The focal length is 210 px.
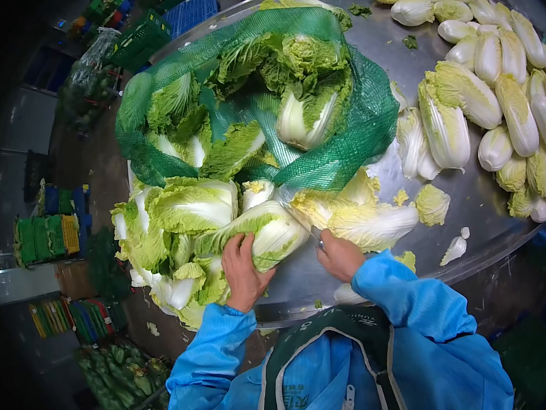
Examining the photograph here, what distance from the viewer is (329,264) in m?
0.353

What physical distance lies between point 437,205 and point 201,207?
588 mm

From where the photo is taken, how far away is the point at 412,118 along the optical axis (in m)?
0.395

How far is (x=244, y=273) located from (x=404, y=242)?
373 mm

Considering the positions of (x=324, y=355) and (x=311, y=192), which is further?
(x=311, y=192)

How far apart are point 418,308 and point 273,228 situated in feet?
0.971

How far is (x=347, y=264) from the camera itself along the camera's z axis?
328mm

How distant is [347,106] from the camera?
406 millimetres

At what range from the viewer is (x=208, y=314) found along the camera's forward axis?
0.342 m

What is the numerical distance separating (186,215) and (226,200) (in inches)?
4.94

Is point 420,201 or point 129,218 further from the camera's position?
point 129,218

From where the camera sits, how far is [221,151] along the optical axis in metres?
0.528

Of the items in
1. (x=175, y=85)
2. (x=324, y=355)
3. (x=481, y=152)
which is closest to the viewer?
(x=324, y=355)

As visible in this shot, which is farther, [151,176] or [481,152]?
[151,176]

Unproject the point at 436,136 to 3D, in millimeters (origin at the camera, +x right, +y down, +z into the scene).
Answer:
(344, -148, 326)

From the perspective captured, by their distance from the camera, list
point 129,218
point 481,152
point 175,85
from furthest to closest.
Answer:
point 129,218, point 175,85, point 481,152

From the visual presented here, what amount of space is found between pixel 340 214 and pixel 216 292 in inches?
15.65

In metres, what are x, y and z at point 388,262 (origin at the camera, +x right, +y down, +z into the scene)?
(0.196, 0.099, 0.311)

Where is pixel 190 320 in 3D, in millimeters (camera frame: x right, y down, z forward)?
(-268, 360, 550)

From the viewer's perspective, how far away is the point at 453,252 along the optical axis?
366 mm

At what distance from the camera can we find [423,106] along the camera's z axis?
33.3cm

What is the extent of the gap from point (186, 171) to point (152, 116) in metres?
0.225

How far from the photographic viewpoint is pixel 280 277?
541mm
